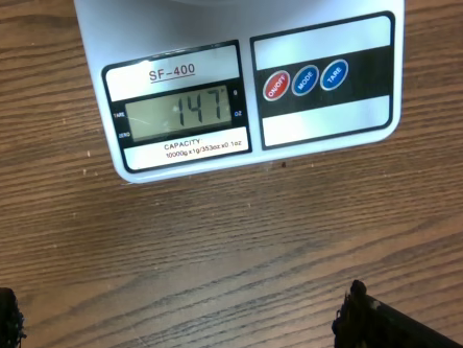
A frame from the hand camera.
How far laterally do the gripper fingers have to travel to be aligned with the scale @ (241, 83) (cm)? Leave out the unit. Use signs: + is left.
-2.8

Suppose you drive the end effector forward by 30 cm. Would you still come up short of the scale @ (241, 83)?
no

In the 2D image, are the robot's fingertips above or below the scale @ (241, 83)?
below

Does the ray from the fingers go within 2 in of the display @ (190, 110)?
yes

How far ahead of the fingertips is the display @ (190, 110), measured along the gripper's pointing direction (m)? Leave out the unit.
0.102

